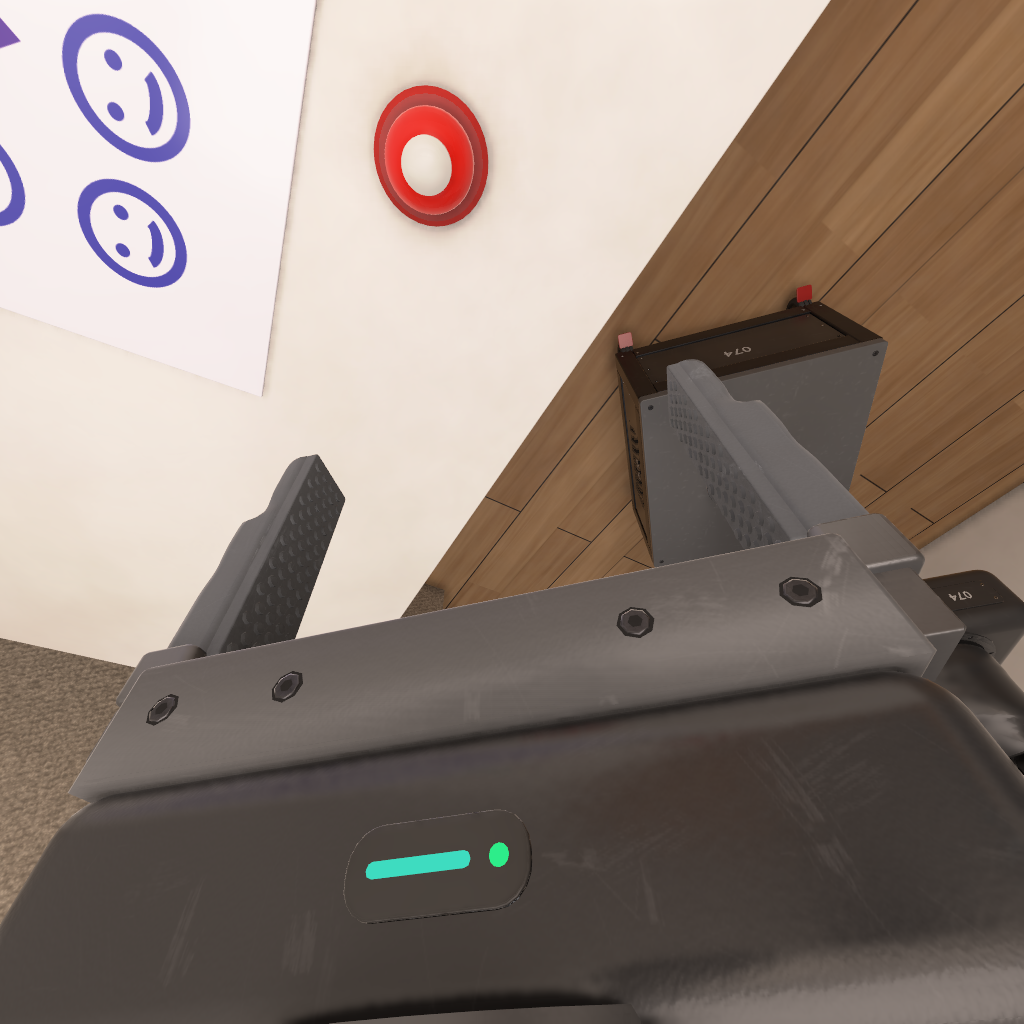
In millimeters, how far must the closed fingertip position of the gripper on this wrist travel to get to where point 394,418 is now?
344

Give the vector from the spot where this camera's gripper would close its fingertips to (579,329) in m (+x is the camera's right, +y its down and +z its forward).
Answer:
(0.066, -0.138, 0.269)

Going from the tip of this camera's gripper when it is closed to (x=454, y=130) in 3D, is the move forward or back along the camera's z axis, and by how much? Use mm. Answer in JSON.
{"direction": "forward", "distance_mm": 152}

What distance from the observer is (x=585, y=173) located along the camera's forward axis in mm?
348

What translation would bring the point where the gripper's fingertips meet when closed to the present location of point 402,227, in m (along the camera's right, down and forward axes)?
(-0.078, -0.195, 0.213)

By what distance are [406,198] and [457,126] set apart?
0.177ft

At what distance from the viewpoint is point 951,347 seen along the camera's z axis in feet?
3.961

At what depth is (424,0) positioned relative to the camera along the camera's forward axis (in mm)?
289

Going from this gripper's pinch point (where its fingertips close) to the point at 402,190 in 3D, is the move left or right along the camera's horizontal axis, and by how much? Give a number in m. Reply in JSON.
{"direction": "left", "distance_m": 0.068}

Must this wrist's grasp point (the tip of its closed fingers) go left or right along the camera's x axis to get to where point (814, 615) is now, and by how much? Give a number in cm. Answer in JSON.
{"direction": "right", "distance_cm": 4.3}

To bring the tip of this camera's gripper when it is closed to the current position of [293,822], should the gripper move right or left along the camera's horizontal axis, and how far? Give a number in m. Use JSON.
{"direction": "left", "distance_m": 0.018}

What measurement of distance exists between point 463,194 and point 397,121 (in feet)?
0.182

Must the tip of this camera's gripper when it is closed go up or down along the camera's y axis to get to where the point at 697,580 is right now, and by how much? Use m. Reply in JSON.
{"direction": "down", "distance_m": 0.033}

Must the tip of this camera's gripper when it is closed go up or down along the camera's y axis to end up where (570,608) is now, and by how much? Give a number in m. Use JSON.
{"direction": "down", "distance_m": 0.037}

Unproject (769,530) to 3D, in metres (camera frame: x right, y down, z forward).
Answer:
(0.048, 0.003, 0.089)

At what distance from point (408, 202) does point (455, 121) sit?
0.056 meters

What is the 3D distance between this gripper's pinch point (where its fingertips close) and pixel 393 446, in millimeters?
361

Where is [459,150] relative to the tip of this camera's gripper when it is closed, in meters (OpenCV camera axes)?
(-0.028, -0.211, 0.156)

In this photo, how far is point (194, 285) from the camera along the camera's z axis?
383 mm

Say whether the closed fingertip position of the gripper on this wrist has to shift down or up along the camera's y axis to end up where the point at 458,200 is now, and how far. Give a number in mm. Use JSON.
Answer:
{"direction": "up", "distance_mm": 193}
